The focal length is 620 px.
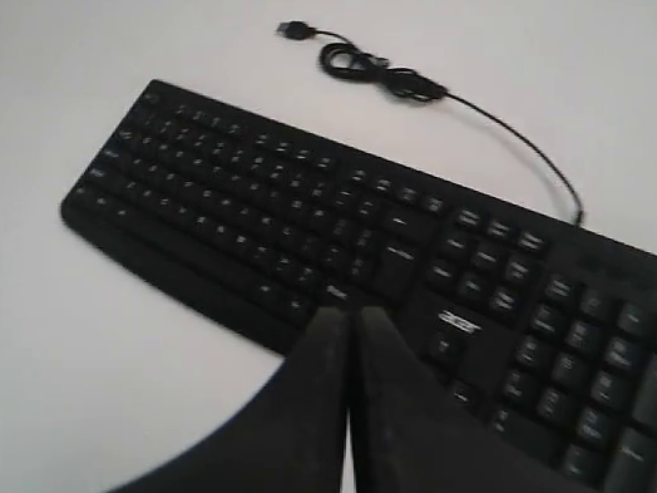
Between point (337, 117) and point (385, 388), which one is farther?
point (337, 117)

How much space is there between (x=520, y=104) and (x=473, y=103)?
33mm

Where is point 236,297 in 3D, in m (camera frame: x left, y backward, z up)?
(0.060, -0.407, -0.033)

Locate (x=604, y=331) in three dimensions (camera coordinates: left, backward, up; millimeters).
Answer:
(-141, -317, -43)

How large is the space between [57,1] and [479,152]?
508 millimetres

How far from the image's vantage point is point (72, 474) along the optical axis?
405mm

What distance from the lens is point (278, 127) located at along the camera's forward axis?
454 mm

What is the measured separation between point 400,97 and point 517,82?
83mm

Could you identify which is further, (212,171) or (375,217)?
(212,171)

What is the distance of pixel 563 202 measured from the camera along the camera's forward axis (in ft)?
1.246

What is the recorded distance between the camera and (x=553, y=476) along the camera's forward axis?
0.204 feet

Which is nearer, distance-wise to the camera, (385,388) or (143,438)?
(385,388)

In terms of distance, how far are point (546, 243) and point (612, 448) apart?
10.9 cm

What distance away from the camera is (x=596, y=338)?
1.038 ft

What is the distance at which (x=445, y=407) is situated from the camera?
0.268 feet

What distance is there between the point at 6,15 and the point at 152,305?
1.462ft

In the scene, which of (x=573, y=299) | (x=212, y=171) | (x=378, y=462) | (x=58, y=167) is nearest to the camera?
(x=378, y=462)

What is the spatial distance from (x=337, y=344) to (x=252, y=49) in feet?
1.562

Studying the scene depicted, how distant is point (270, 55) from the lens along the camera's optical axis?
0.522 meters

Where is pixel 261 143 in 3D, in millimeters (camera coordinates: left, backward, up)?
(49, -448, 75)

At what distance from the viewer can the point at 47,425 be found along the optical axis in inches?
16.81

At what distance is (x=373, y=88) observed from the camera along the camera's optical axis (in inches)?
18.48

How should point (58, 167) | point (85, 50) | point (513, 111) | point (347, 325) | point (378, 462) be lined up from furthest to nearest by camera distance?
1. point (85, 50)
2. point (58, 167)
3. point (513, 111)
4. point (347, 325)
5. point (378, 462)
